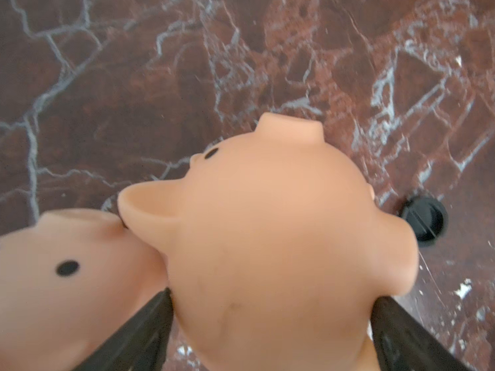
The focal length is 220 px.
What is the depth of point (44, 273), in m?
0.09
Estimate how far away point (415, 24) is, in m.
0.17
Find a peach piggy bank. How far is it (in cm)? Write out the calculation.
Pixel: (283, 188)
Endpoints: (178, 320), (381, 211)
Span in the image = √((381 - 178)² + (320 - 211)²) = 230 px
Actual span ≈ 8.8 cm
Depth = focal length × actual span / span in the image = 220 × 8.8 / 230 = 8.4 cm
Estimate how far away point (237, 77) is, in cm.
17.1
